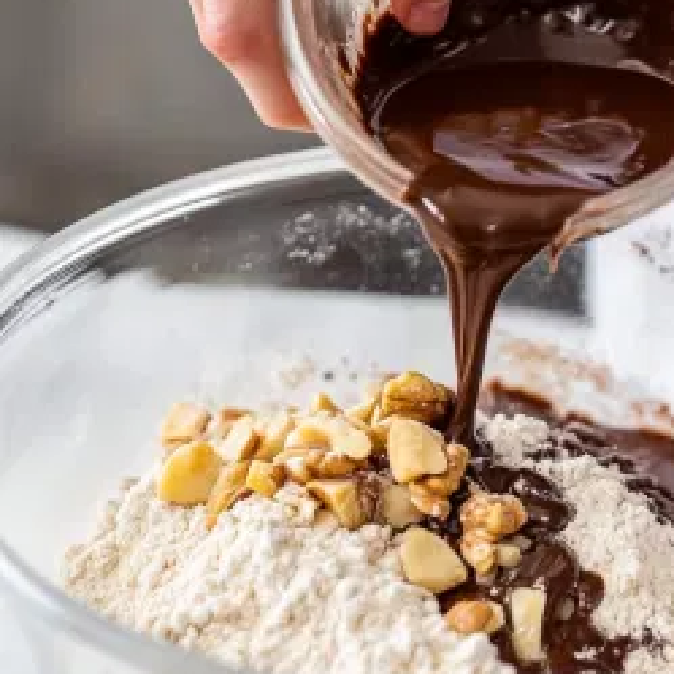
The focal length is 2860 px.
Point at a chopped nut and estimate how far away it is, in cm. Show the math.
Position in the image: (331, 434)
Edges: (296, 429), (372, 445)
Size in pixels = sqrt((372 - 296)^2 + (445 - 429)^2) = 78 px
Real size ≈ 1.8 cm
Depth = focal length * real size / size in pixels = 2860 * 1.8 / 78 = 66.0 cm
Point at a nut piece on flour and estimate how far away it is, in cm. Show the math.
Position in the image: (488, 529)
Edges: (472, 567), (504, 496)
Size in pixels = sqrt((504 - 472)^2 + (567 - 496)^2) = 78 px
Real size ≈ 1.7 cm
Depth = focal length * real size / size in pixels = 2860 * 1.7 / 78 = 62.3 cm
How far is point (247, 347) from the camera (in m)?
0.743
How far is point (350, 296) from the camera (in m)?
0.754
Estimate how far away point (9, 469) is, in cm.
67.4
